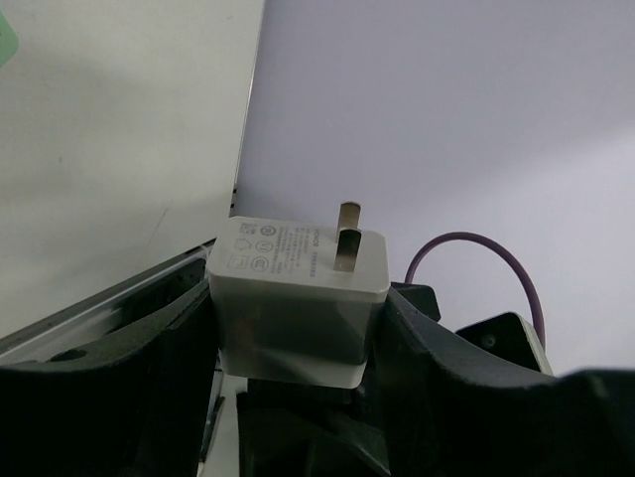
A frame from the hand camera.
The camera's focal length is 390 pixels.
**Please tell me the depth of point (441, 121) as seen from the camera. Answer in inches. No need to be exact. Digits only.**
28

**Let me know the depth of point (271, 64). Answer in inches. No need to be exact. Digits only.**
29

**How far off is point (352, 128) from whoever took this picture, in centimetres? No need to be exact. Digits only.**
73

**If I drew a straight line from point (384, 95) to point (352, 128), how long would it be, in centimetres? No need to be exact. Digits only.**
8

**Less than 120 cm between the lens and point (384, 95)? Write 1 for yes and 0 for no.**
1

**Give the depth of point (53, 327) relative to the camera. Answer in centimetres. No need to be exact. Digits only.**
35

